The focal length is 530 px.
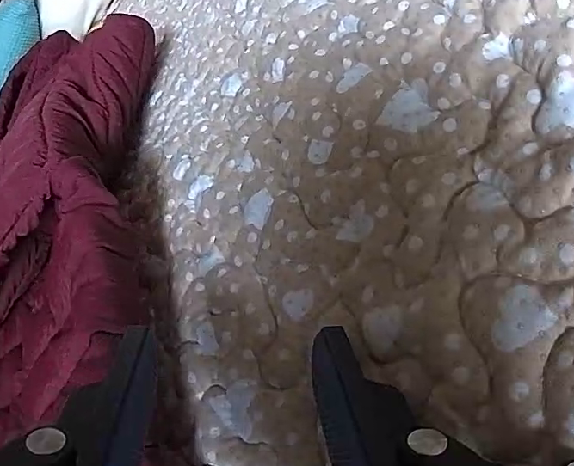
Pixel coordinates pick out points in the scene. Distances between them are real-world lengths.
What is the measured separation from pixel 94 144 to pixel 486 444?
0.244 m

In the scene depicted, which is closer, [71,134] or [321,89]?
[321,89]

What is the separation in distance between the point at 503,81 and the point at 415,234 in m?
0.046

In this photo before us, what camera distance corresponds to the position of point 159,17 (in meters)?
0.477

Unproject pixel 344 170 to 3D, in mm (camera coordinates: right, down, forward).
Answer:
(17, -18, 158)

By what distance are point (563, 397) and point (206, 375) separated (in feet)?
0.355

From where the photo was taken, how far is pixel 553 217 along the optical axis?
10.1 cm

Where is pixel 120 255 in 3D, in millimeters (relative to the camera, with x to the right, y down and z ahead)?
(-66, 10, 205)

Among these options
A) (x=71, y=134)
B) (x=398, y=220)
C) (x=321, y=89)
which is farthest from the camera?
(x=71, y=134)

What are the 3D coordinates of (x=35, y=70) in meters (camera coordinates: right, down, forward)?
(-0.295, -0.192, 0.555)

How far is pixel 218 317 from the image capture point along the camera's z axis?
6.74 inches

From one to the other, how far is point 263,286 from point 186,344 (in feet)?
0.122

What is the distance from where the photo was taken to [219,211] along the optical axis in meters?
0.205

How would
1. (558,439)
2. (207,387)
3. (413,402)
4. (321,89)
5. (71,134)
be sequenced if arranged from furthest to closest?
1. (71,134)
2. (321,89)
3. (207,387)
4. (413,402)
5. (558,439)

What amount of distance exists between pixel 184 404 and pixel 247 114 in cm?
12.4

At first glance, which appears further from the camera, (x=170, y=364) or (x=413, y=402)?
(x=170, y=364)

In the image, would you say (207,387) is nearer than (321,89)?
Yes

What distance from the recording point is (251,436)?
0.134m

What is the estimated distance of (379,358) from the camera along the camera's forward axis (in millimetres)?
120

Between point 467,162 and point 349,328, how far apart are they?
50 mm

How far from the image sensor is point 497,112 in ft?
0.405

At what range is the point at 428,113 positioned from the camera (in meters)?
0.141

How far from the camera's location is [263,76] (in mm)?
230
